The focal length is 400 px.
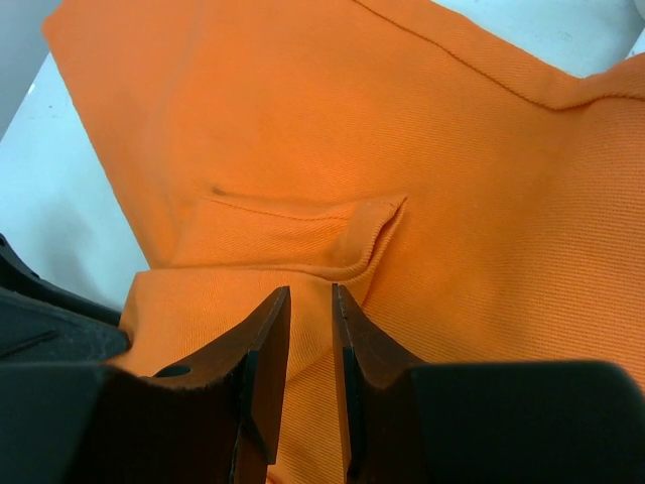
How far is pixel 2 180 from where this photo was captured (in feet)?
1.482

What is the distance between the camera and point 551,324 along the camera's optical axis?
0.411 ft

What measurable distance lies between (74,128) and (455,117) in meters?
0.373

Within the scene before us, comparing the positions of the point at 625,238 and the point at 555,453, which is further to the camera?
the point at 625,238

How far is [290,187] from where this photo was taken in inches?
9.09

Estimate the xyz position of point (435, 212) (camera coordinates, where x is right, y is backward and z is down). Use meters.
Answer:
(0.051, -0.184, -0.015)

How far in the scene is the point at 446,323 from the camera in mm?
159

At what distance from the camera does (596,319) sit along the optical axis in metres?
0.120

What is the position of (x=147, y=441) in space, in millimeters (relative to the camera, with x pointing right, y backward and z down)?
(-20, -45, 23)

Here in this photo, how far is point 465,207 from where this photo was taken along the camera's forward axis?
178 mm

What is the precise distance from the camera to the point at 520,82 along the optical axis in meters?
0.179

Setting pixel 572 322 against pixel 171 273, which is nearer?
pixel 572 322

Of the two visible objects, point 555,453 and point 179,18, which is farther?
point 179,18

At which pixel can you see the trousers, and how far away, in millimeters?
(301, 132), 239 millimeters

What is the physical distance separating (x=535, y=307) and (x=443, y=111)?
0.110m

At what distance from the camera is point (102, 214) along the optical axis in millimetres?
331

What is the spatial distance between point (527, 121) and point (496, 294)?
83mm

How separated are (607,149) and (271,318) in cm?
12.7
